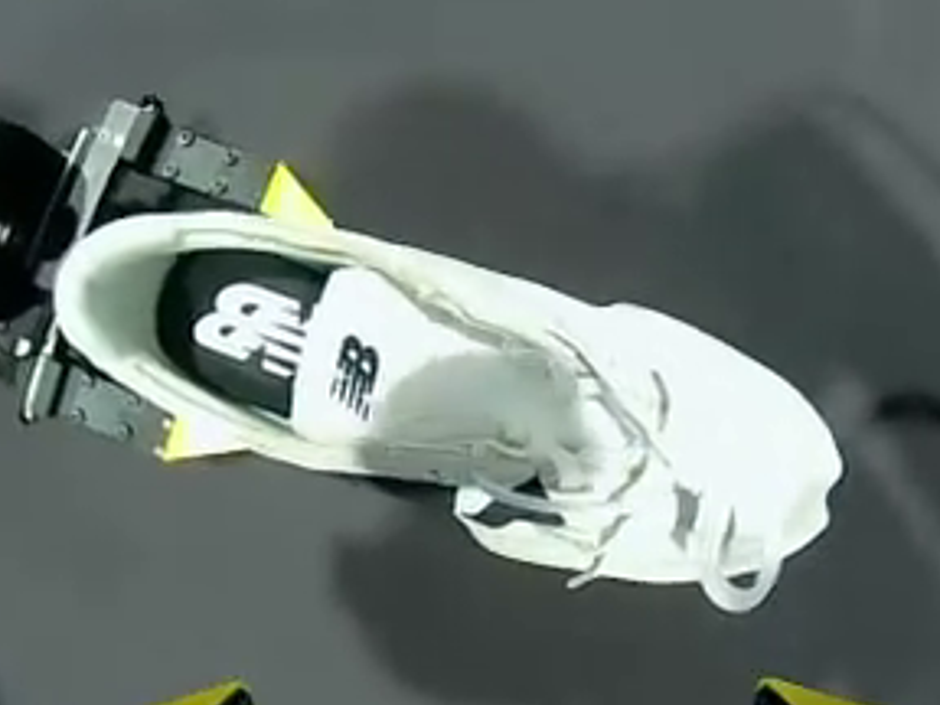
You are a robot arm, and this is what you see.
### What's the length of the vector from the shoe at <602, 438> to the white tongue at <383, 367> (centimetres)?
7.2

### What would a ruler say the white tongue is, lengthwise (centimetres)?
6.0

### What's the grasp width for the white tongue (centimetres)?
4.0

